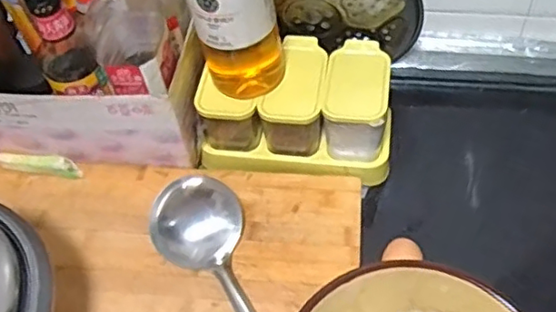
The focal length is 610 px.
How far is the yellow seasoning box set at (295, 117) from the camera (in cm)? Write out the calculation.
Edges: (195, 110), (390, 110)
Real size ≈ 22.0 cm
Size in pixels = 390 − 195 = 195 px
Distance = focal length × real size / size in pixels = 610 × 22.0 / 195 = 68.8 cm
